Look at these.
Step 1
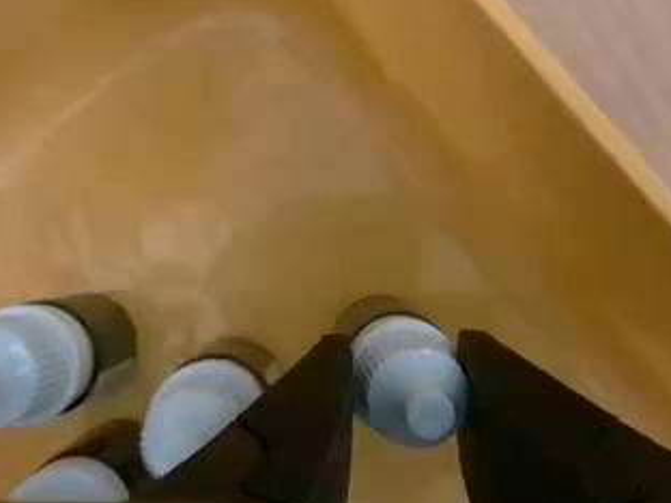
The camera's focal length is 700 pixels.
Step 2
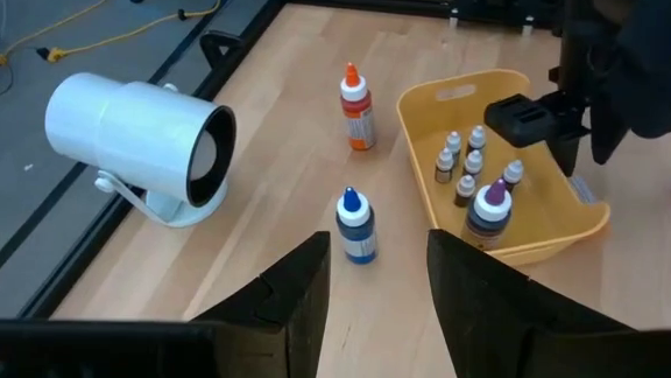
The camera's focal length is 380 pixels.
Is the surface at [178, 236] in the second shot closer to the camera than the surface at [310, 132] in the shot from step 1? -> No.
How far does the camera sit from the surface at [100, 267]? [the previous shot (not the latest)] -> 13.3 cm.
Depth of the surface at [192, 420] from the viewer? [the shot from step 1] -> 9.7 cm.
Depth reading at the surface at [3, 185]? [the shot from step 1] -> 13.3 cm.
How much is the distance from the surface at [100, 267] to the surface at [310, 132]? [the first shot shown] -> 4.8 cm.
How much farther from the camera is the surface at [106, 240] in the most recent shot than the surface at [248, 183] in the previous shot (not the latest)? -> 31.9 cm.
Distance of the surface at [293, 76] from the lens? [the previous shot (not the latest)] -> 13.5 cm.
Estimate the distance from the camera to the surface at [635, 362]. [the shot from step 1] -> 12.6 cm.
